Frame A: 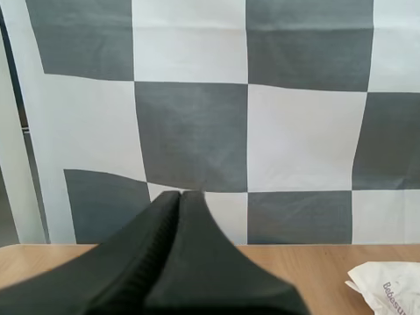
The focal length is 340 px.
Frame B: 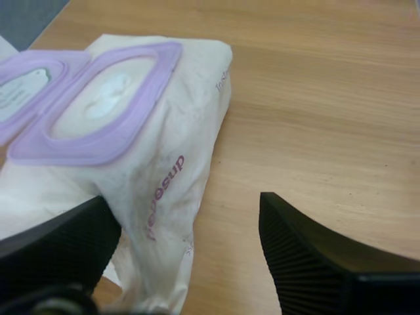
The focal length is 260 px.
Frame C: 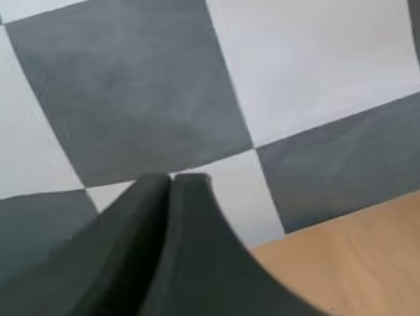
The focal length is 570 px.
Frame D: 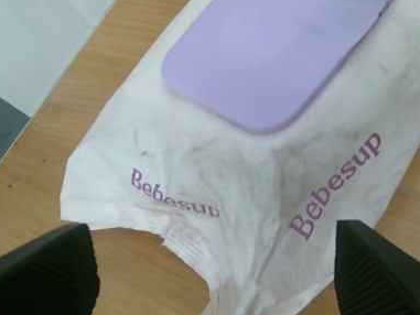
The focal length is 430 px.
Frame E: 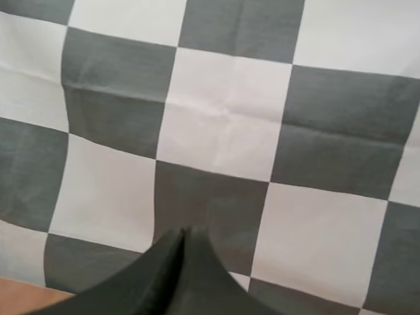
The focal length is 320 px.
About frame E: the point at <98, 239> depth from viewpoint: 49.1 centimetres.
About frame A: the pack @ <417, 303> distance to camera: 31.2 centimetres.
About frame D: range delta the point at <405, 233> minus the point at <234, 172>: 3.3 centimetres.
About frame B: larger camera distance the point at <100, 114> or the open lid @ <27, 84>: The open lid @ <27, 84>.
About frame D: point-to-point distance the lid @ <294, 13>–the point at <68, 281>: 12.4 centimetres.
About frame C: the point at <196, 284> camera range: 8.3 centimetres.
